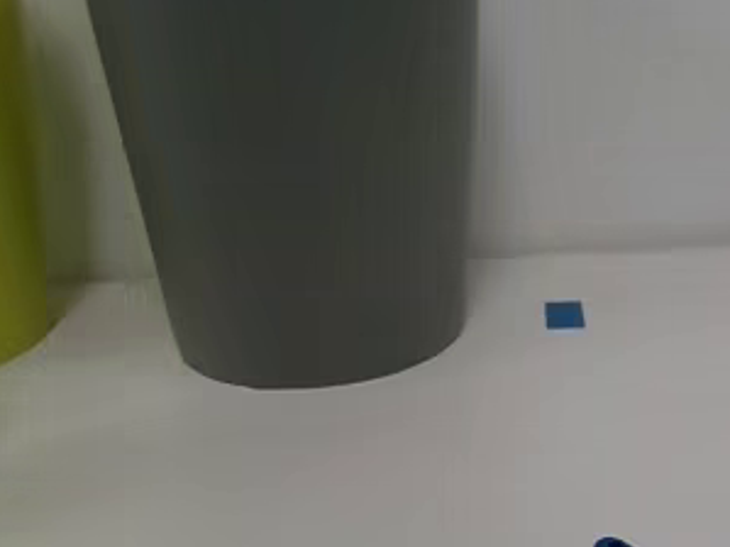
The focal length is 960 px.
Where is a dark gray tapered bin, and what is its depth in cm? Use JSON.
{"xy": [296, 106], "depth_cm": 40.6}
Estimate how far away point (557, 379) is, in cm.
43.4
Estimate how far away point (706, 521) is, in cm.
32.1
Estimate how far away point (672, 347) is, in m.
0.448
